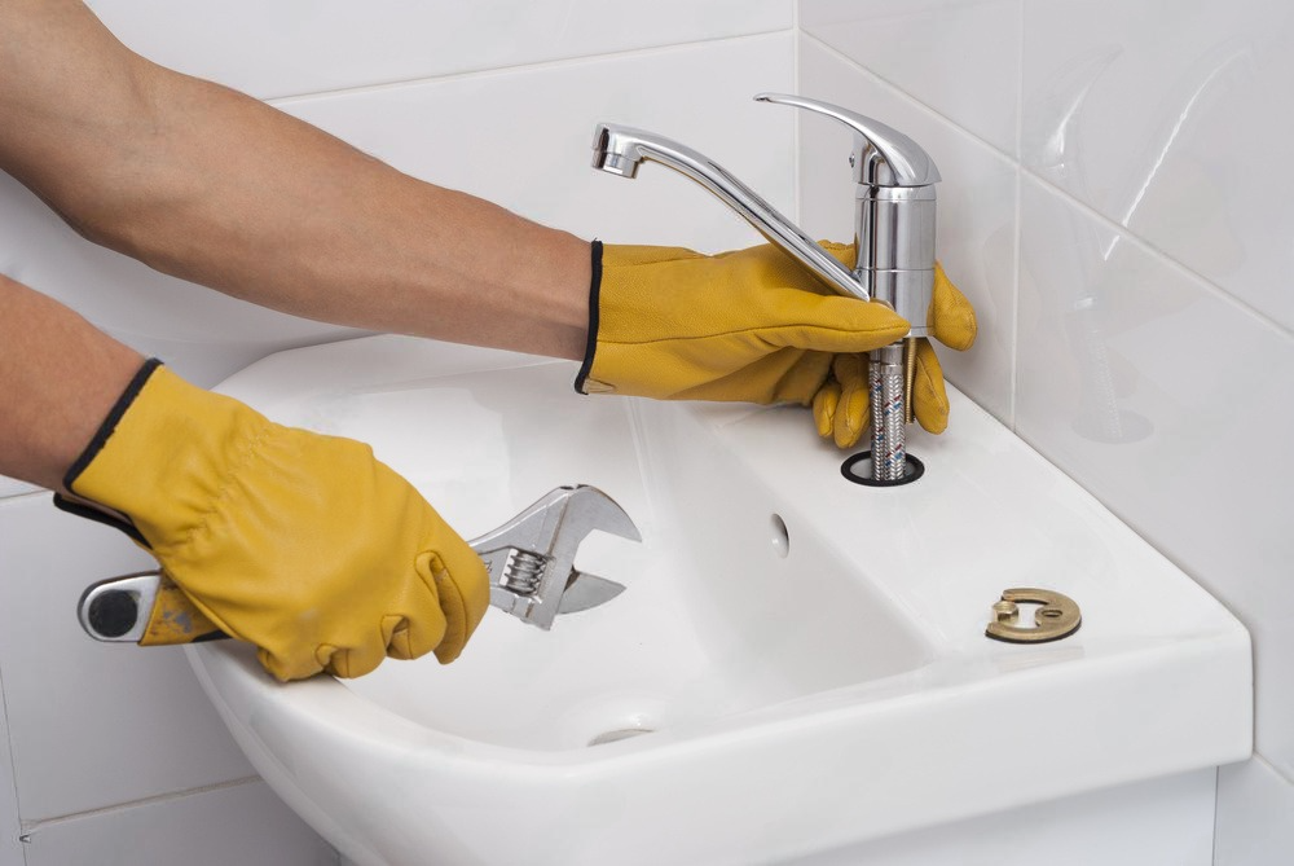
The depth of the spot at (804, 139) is 119.2 centimeters.
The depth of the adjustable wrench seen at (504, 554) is 94.8 centimeters.
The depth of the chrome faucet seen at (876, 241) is 94.0 centimeters.
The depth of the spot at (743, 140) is 119.2 centimeters.
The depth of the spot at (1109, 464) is 91.2 centimeters.
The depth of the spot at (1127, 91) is 85.3 centimeters.
